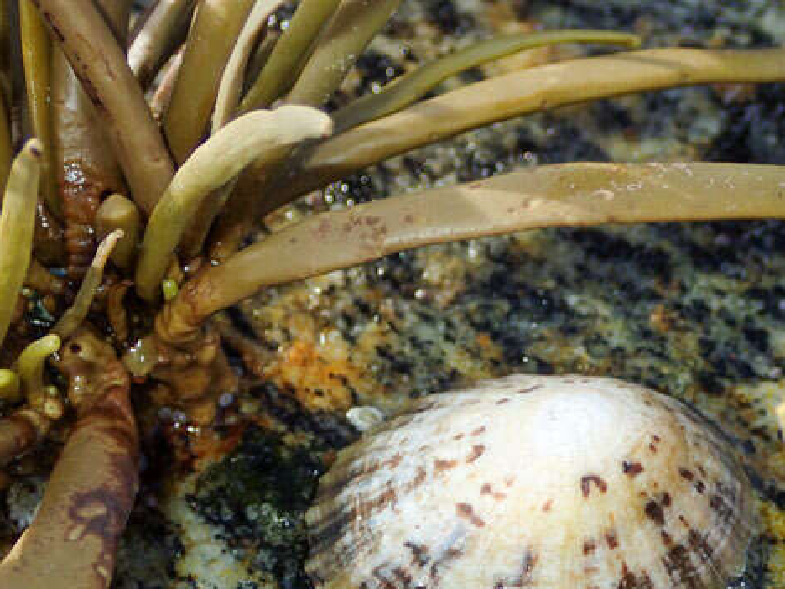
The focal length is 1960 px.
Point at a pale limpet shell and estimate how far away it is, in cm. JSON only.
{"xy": [527, 532], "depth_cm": 17.5}
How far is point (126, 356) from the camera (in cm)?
17.6
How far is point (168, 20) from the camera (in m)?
0.181
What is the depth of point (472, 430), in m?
0.179
